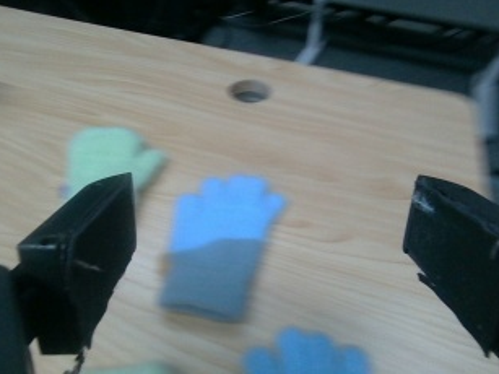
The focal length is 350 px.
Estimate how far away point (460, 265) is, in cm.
7.4
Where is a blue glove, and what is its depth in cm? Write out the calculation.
Position in the image: (308, 353)
Opposite edges: (247, 351), (363, 351)
Size in pixels = 363 - 247 = 116 px
Real size ~ 7.1 cm
Depth = focal length * real size / size in pixels = 350 * 7.1 / 116 = 21.4 cm
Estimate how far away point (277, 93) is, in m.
0.420
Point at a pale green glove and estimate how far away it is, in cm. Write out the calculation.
Position in the image: (109, 152)
Opposite edges: (69, 162), (163, 162)
Size in pixels = 163 - 69 = 94 px
Real size ~ 8.2 cm
Depth = focal length * real size / size in pixels = 350 * 8.2 / 94 = 30.5 cm
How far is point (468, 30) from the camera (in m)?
1.338
